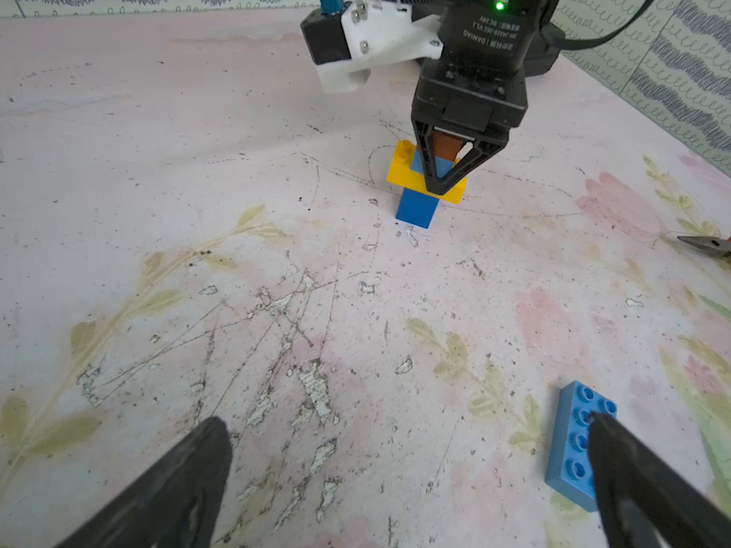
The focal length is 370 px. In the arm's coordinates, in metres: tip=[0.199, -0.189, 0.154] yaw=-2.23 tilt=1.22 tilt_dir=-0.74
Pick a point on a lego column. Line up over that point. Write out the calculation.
Lego column: at (416, 209)
Where the gripper would land: (352, 515)
Offset right in the picture ≈ 0.034 m
Offset up in the picture ≈ 0.205 m
Picture right, in the arm's axes = (cos(yaw), sin(yaw)) = (cos(-2.23), sin(-2.23)) = (-0.612, -0.790)
Picture up, in the arm's axes = (-sin(yaw), cos(yaw)) = (0.790, -0.612)
Move = offset right × picture right + offset up × picture up = 0.034 × (-0.612, -0.790) + 0.205 × (0.790, -0.612) = (0.141, -0.152) m
Goal = tip + move = (0.199, -0.189) + (0.141, -0.152) = (0.340, -0.341) m
Length of the move = √(0.141² + (-0.152)²) = 0.207 m
Lined up to begin with (within 0.02 m)? 0.207 ≥ 0.02, so no
